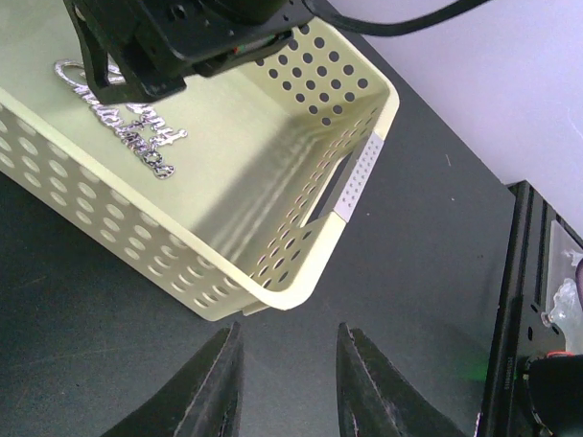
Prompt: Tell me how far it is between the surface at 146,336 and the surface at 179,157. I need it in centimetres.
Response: Somewhere around 11.9 centimetres.

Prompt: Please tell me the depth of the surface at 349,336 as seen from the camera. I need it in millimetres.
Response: 84 millimetres from the camera.

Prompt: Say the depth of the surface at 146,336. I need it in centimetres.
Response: Looks like 20.0 centimetres.

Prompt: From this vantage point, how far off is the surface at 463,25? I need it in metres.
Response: 0.455 metres, roughly.

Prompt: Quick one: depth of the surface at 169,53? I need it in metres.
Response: 0.131 metres.

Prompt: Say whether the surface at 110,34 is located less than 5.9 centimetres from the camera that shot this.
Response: No

